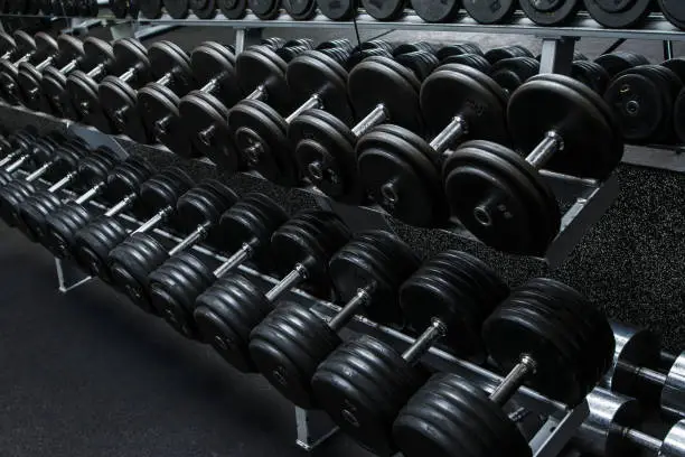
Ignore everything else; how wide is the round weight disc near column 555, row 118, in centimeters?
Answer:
around 20.3 cm
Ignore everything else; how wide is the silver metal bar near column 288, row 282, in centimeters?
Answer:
around 2.8 cm
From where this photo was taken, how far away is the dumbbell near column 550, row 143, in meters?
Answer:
around 1.672 m
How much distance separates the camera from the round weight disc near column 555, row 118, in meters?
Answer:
around 1.655 m
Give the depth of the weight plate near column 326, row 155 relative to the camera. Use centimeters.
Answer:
around 187.8 cm
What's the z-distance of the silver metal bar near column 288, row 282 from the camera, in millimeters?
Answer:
around 2152 mm
